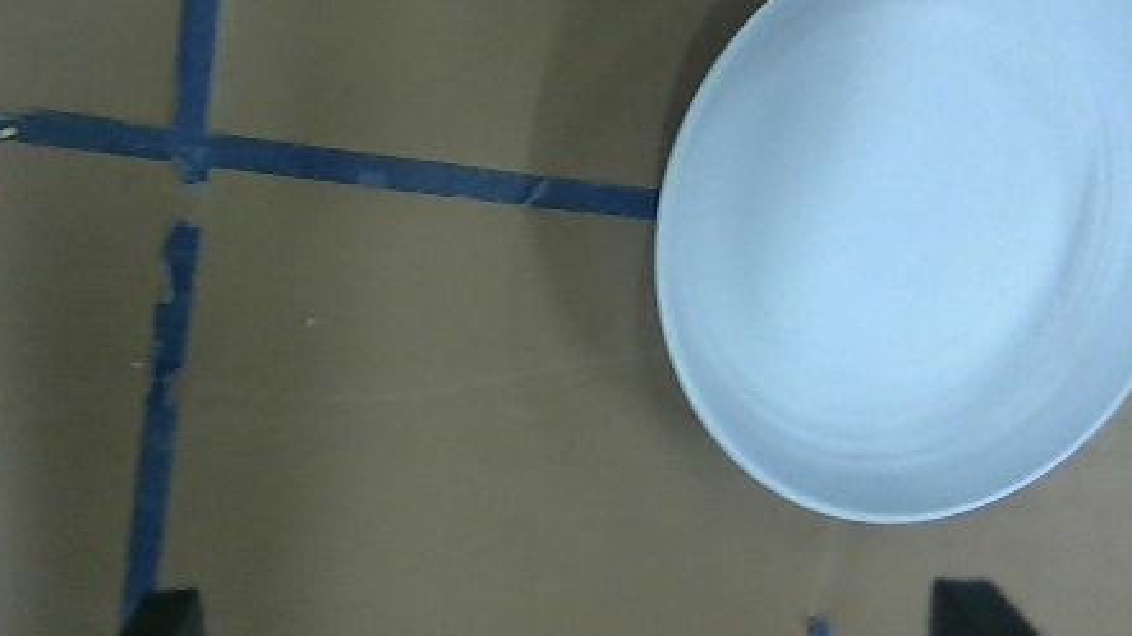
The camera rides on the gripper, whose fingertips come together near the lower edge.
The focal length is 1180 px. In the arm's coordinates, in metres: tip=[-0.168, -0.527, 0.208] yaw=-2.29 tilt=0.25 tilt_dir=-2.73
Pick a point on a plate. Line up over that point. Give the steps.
Plate: at (931, 210)
Where the gripper would land: (347, 231)
Gap right in the image ≈ 0.201 m
Gap up in the image ≈ -0.005 m
Image right, in the arm's axes = (cos(yaw), sin(yaw)) = (cos(-2.29), sin(-2.29)) = (-0.659, -0.752)
Image up, in the arm's axes = (-sin(yaw), cos(yaw)) = (0.752, -0.659)
Move = gap right × image right + gap up × image up = 0.201 × (-0.659, -0.752) + (-0.005) × (0.752, -0.659) = (-0.136, -0.148) m
New position = tip + move = (-0.168, -0.527) + (-0.136, -0.148) = (-0.304, -0.675) m
Length of the move = √((-0.136)² + (-0.148)²) = 0.201 m
Already lined up (within 0.02 m)? 0.201 ≥ 0.02, so no
